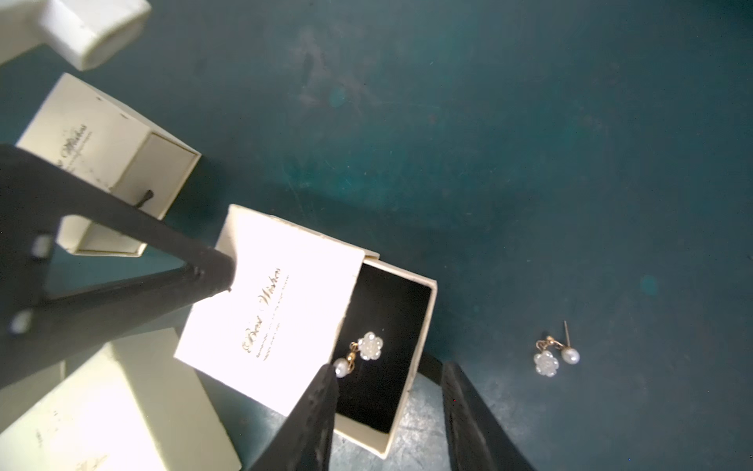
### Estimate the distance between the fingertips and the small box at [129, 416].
About 13.8 centimetres

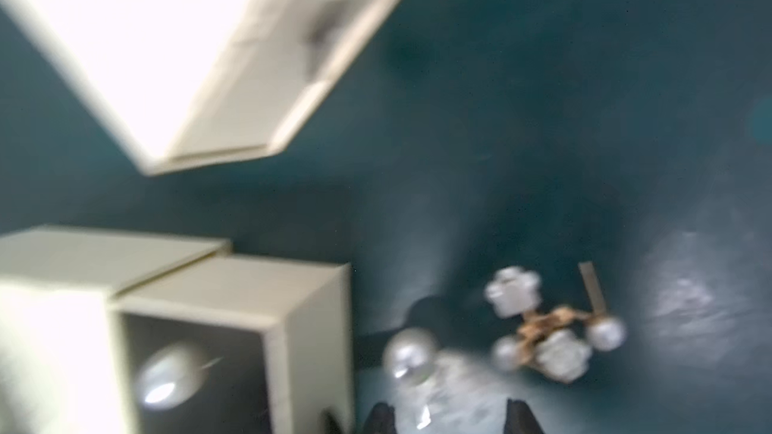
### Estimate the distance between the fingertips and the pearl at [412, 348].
About 2.2 centimetres

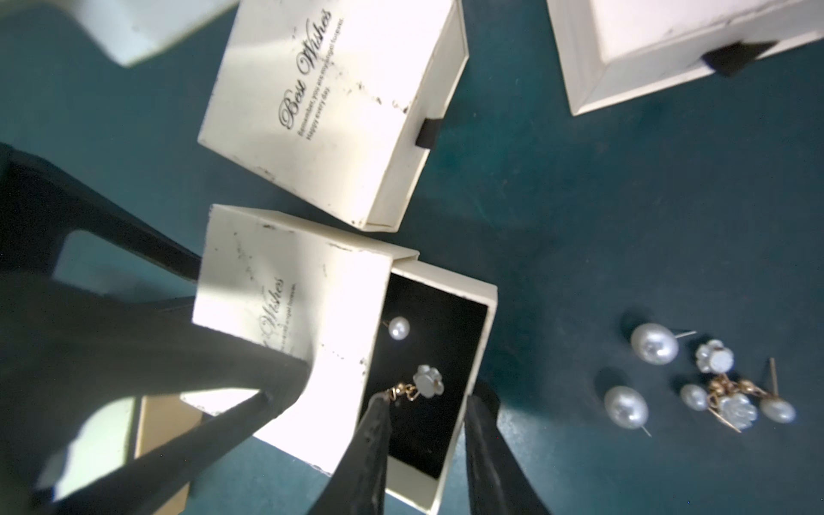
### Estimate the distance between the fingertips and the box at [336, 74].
About 11.3 centimetres

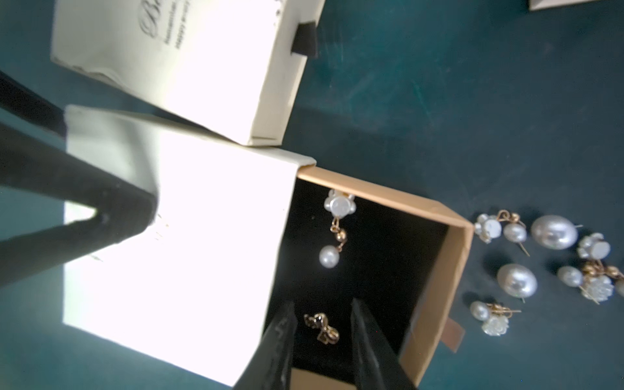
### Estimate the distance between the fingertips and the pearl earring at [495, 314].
About 9.1 centimetres

